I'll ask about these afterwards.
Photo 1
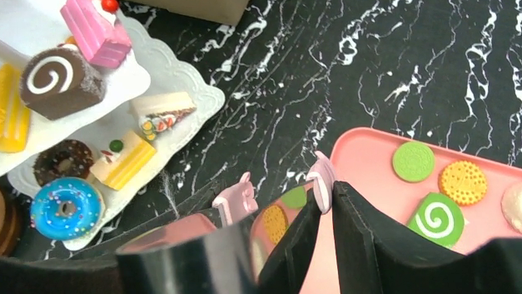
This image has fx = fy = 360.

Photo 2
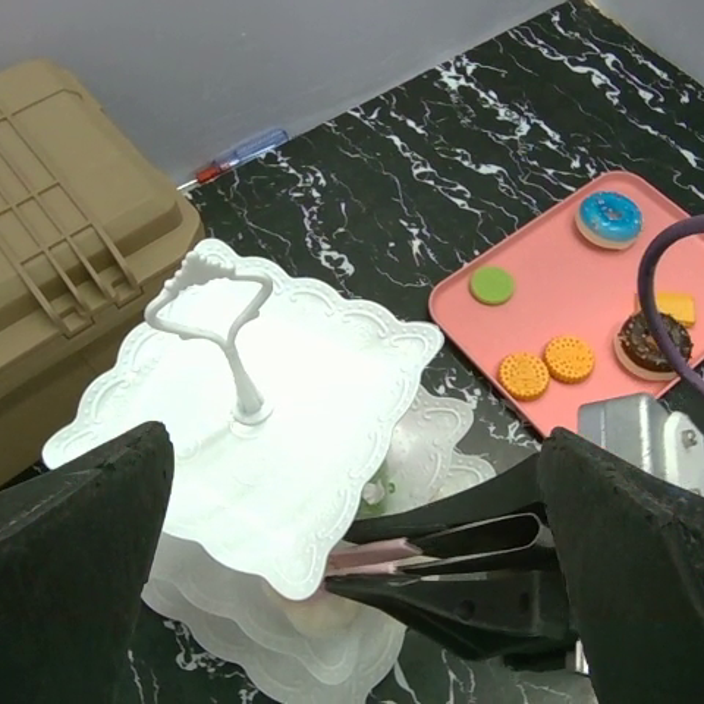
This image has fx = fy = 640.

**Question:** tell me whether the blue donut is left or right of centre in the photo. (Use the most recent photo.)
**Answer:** right

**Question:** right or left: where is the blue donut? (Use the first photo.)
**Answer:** left

